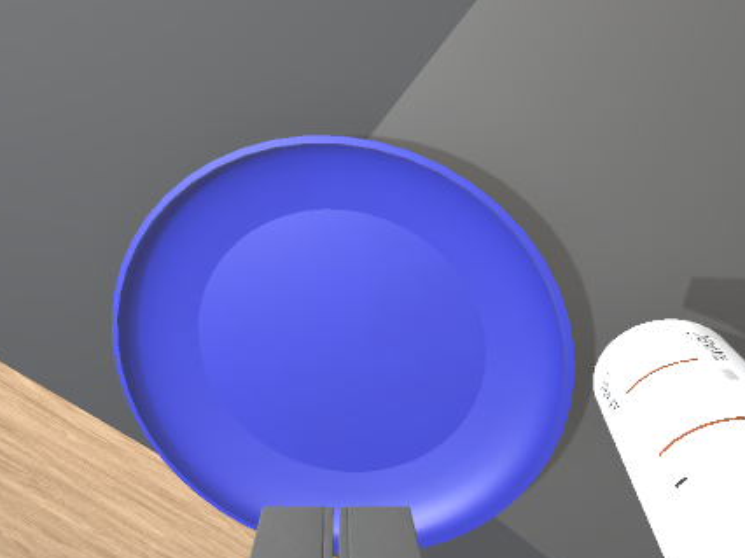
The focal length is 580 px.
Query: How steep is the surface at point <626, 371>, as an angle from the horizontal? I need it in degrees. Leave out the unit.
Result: 90
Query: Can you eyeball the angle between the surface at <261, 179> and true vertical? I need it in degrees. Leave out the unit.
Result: 67
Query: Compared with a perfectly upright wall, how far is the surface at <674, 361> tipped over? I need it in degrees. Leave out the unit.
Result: 0
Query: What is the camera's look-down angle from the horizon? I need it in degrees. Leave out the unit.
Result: 68
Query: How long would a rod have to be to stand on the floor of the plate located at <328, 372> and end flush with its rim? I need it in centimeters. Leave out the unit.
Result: 2
